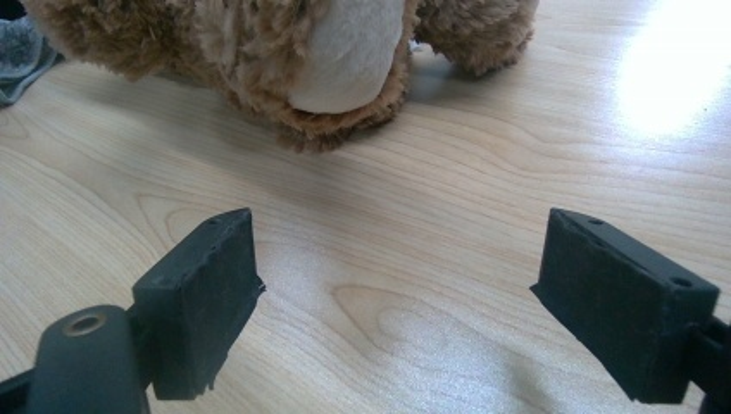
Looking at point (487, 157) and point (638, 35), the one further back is point (638, 35).
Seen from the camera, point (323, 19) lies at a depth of 14.1 cm.
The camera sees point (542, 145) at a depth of 18.6 cm.
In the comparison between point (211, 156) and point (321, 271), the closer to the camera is point (321, 271).
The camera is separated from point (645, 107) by 19.7 cm.
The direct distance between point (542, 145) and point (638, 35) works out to 15.0 cm.
